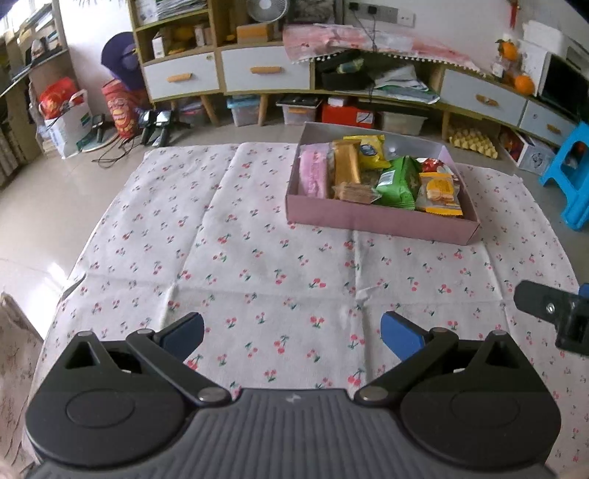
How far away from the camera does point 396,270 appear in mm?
297

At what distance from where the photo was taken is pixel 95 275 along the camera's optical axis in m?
0.30

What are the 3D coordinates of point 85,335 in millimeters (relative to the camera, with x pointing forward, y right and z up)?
(75, -75, -31)

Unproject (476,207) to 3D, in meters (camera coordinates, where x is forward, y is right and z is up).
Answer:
(0.363, 0.295, 0.068)

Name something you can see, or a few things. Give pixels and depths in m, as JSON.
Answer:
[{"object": "pink box", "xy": [383, 217], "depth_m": 0.307}]

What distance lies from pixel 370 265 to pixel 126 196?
38.9 centimetres

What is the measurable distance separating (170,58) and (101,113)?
0.72 metres

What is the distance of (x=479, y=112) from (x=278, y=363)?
129.1cm

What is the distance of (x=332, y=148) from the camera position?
1.112 ft

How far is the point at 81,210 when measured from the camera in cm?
91.9

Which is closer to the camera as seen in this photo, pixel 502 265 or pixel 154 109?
pixel 502 265

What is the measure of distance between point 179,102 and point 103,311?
118.0 cm

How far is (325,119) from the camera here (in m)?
1.08

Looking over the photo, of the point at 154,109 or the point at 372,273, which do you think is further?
the point at 154,109

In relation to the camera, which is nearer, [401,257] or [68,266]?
[401,257]

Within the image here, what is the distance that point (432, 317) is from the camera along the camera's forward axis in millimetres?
258

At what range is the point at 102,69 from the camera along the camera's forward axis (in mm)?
1048

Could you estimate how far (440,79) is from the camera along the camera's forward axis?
2.745 ft
